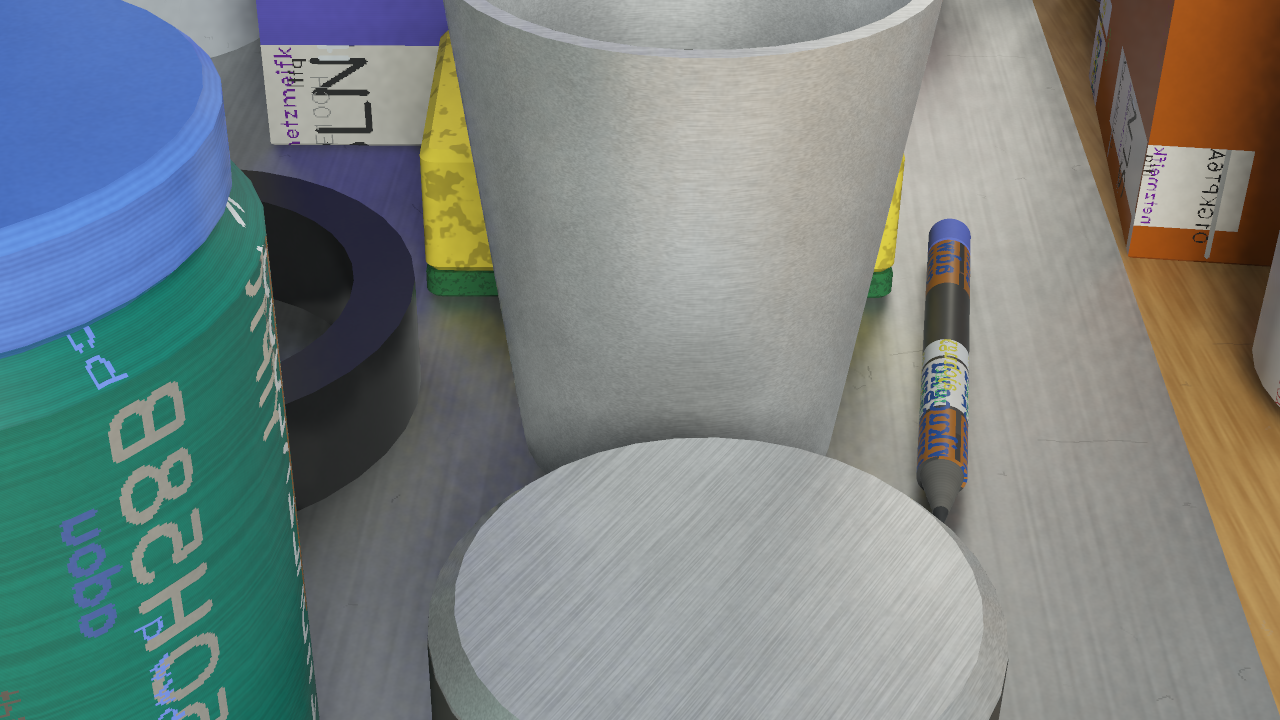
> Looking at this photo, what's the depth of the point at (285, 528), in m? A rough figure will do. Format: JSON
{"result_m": 0.24}
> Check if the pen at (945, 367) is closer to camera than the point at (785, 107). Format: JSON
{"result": false}
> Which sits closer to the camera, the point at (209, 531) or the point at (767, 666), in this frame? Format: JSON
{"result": "point at (209, 531)"}
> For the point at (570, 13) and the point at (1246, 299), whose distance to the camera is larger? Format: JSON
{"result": "point at (1246, 299)"}
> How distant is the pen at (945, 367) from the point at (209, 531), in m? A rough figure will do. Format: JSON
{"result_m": 0.19}
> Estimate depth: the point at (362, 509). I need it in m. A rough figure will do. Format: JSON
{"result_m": 0.35}
